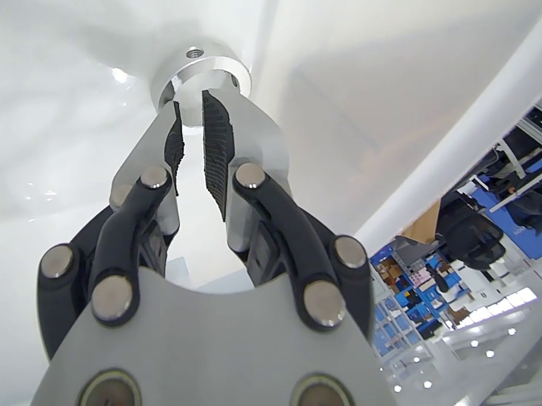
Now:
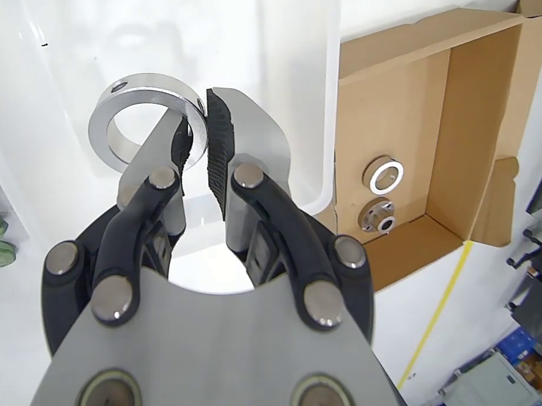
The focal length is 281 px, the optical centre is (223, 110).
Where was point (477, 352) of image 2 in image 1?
hidden
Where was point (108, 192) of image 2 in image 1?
out of view
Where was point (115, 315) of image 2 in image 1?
on the gripper
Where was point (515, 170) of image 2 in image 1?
hidden
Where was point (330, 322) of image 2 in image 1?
on the gripper
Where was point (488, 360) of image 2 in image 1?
hidden
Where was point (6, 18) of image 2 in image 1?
out of view
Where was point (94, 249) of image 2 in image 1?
on the gripper
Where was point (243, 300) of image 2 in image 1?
on the gripper
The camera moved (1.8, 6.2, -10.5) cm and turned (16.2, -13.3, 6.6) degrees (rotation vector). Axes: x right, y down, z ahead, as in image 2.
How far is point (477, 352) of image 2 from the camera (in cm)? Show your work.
Same point in image 1: hidden, so can't triangulate
Depth ≈ 333.0 cm
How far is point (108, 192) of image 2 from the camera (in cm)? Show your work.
Same point in image 1: out of view, so can't triangulate
Depth ≈ 27.3 cm
